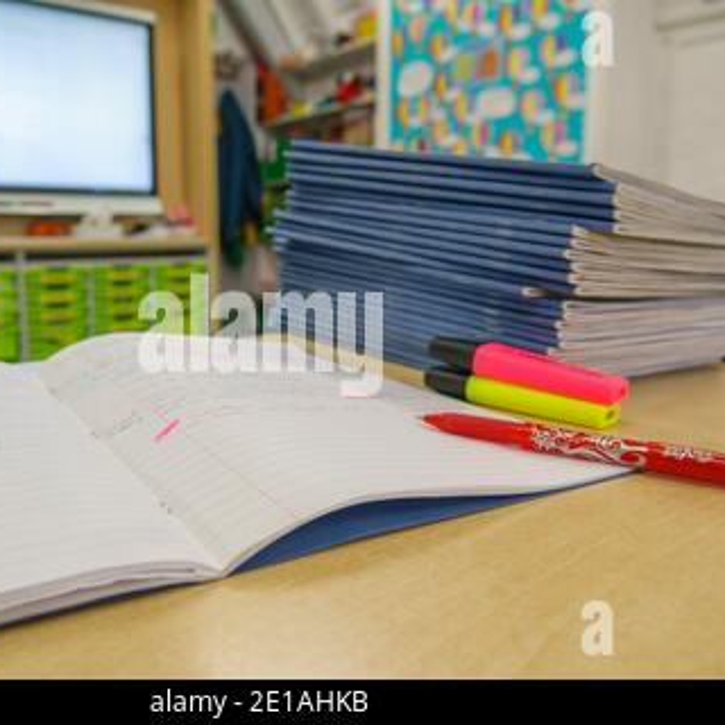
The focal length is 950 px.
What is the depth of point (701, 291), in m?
0.634
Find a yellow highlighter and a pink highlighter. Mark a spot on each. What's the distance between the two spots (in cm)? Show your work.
Yellow highlighter: pixel (522, 399), depth ≈ 51.3 cm
Pink highlighter: pixel (531, 370), depth ≈ 51.1 cm
Offset across the image ≈ 1.7 cm
Depth offset = 51.3 - 51.1 = 0.2 cm
Straight-line distance = √(offset across the image² + depth offset²) = √(1.7² + 0.2²) = 1.7 cm
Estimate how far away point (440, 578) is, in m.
0.346
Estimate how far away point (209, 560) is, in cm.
35.2
